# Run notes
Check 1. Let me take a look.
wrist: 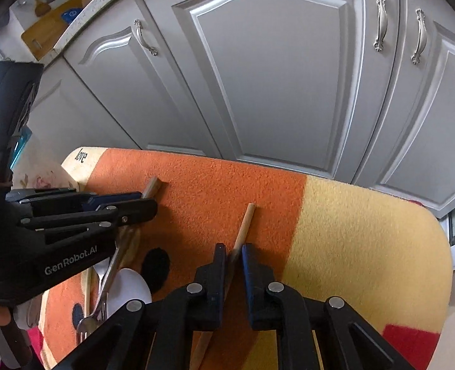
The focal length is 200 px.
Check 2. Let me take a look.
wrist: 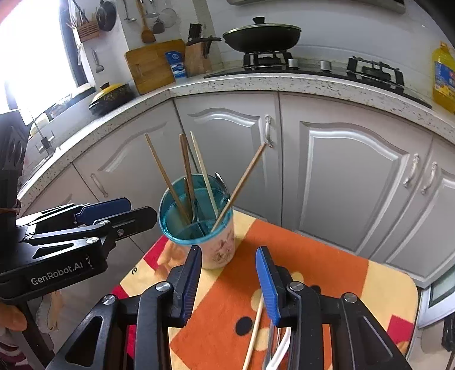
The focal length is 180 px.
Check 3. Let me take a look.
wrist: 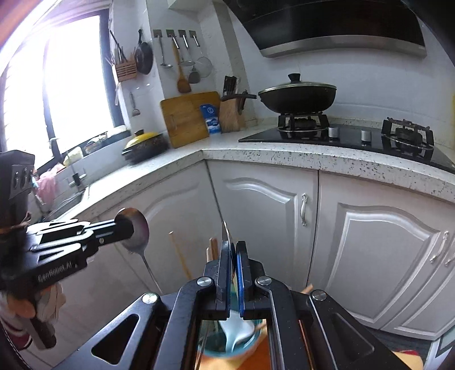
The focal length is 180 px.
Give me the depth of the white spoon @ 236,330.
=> 20.1 cm
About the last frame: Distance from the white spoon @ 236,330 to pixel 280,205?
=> 40.7 cm
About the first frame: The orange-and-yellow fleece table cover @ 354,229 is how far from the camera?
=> 10.9 cm
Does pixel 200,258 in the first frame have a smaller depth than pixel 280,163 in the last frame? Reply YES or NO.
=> YES
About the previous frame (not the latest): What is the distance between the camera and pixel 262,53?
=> 59.3 cm
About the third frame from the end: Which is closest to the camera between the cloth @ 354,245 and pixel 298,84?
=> the cloth @ 354,245
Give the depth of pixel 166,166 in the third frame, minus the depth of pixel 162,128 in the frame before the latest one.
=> -13.6 cm
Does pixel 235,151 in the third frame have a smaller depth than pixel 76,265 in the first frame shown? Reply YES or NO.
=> NO
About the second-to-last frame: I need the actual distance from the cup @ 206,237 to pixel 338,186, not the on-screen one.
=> 46.6 cm
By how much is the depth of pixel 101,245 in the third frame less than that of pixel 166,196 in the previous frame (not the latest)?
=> 17.7 cm
